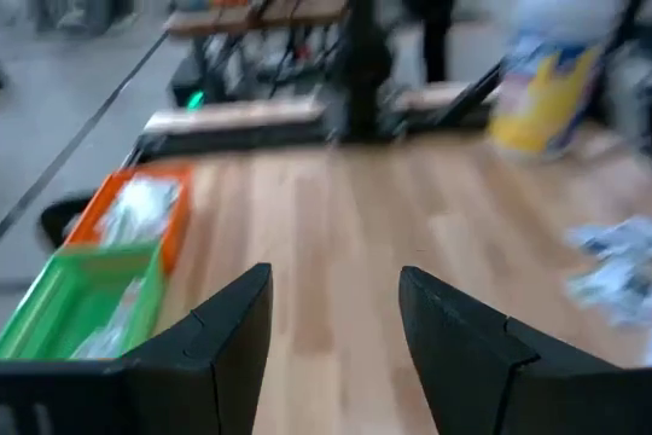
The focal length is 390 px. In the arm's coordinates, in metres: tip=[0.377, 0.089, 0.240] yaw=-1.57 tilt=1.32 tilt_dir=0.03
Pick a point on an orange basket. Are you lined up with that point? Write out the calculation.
Orange basket: pixel (178, 170)
Going straight down, the gripper lands: below the picture
Error right in the picture: about -0.197 m
Error up in the picture: about 0.376 m
Picture right, in the arm's axes = (cos(yaw), sin(yaw)) = (cos(-1.57), sin(-1.57)) = (0.001, -1.000)
Picture up, in the arm's axes = (-sin(yaw), cos(yaw)) = (1.000, 0.001)
Move = error right * picture right + error up * picture up = -0.197 * (0.001, -1.000) + 0.376 * (1.000, 0.001) = (0.376, 0.197) m
Goal = tip + move = (0.377, 0.089) + (0.376, 0.197) = (0.753, 0.286) m
Distance to move = sqrt(0.376^2 + 0.197^2) = 0.424 m
Lined up (within 0.02 m)? 0.424 >= 0.02, so no
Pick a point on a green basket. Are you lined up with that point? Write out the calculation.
Green basket: pixel (70, 301)
Going straight down, the gripper lands: below the picture
Error right in the picture: about -0.279 m
Error up in the picture: about 0.203 m
Picture right, in the arm's axes = (cos(yaw), sin(yaw)) = (cos(-1.57), sin(-1.57)) = (0.001, -1.000)
Picture up, in the arm's axes = (-sin(yaw), cos(yaw)) = (1.000, 0.001)
Move = error right * picture right + error up * picture up = -0.279 * (0.001, -1.000) + 0.203 * (1.000, 0.001) = (0.203, 0.279) m
Goal = tip + move = (0.377, 0.089) + (0.203, 0.279) = (0.580, 0.368) m
Distance to move = sqrt(0.203^2 + 0.279^2) = 0.345 m
Lined up (within 0.02 m)? 0.345 >= 0.02, so no
